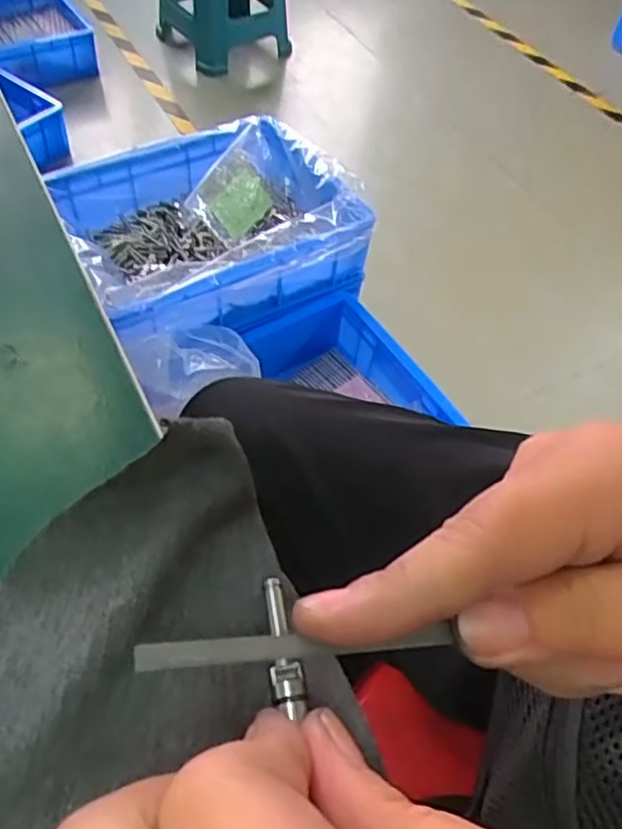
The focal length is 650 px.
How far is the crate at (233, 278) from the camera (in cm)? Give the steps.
Endpoints: (82, 265), (357, 188)
True span ~ 40.1 cm
Span in the image = sqrt((357 - 82)**2 + (265 - 188)**2) = 286 px
Depth = focal length * true span / span in the image = 650 * 40.1 / 286 = 91.1 cm
